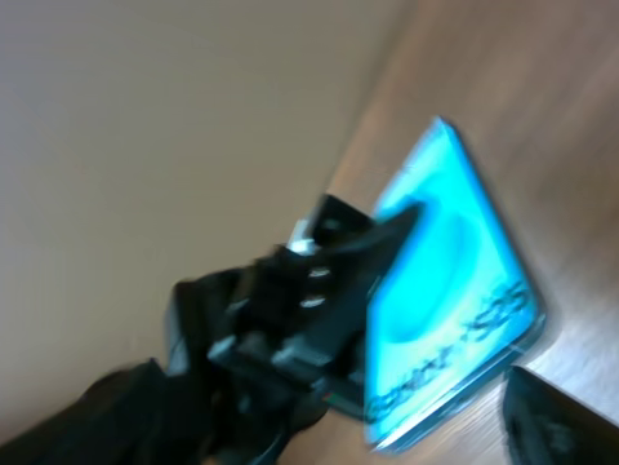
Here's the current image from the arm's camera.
What's the depth of point 155,252 in this frame?
Answer:
62.3 cm
depth from camera for point 324,20
Answer:
48.0 cm
Say how far point 324,20 is from point 240,176.
Answer:
22.9 cm
What's the depth of point 534,399 in this frame?
Answer:
7.8 cm
Tell me how far into the scene point 240,176 sits, measured from the camera.
Answer:
59.0 cm
